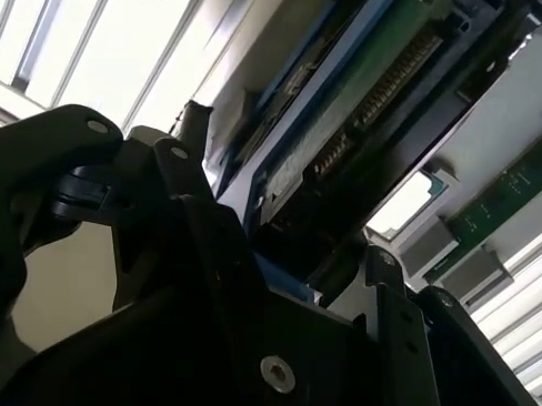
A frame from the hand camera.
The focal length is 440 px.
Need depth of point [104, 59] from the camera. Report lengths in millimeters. The depth is 223 mm.
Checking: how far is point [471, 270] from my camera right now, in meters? It's 0.273 m away.
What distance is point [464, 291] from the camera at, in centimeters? Estimated at 27.1 cm.
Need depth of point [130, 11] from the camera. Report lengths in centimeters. 21.0 cm.
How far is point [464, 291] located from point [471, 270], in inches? Around 0.5 in.
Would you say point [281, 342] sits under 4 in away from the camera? yes
